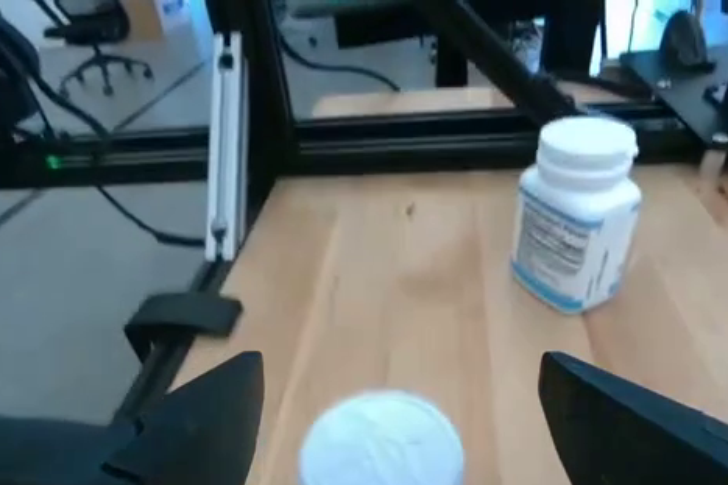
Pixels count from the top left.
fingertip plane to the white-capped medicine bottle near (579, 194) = 0.12 m
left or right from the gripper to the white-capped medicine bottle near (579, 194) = right
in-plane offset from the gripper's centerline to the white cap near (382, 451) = left by 0.01 m and down by 0.02 m
